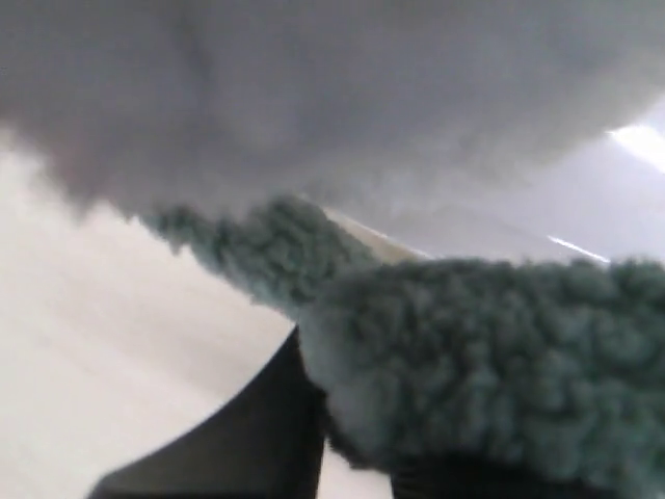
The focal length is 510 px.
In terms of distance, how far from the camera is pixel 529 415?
0.064 m

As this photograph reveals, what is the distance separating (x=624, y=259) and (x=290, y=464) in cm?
13.0

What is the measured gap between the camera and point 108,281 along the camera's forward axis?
0.201 meters

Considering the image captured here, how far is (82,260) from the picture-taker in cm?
20.3

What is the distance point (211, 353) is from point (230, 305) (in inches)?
0.83

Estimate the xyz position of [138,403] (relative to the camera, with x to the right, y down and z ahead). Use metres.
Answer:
(-0.077, 0.069, 0.205)

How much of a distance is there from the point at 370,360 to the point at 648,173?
0.371 ft

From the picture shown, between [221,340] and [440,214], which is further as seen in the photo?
[221,340]

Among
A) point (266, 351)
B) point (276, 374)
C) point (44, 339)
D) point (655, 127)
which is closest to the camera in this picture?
point (276, 374)

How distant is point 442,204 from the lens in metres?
0.162

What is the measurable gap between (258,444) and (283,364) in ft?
0.090

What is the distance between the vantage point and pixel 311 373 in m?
0.086

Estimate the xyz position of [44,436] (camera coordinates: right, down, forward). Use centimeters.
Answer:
(-12.3, 8.9, 22.1)

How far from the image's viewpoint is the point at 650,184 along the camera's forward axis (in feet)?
0.480

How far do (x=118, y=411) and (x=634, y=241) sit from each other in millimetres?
196

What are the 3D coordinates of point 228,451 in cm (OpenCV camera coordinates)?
(-1.2, 2.7, 6.2)

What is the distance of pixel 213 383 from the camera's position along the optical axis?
0.637 feet

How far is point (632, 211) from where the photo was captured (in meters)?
0.148

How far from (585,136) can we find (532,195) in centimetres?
2.2

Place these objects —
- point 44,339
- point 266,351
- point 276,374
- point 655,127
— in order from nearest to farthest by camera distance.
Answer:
point 276,374 → point 655,127 → point 266,351 → point 44,339

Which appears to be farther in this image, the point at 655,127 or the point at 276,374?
the point at 655,127

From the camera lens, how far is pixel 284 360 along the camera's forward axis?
0.304 ft

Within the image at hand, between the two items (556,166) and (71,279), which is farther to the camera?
(71,279)
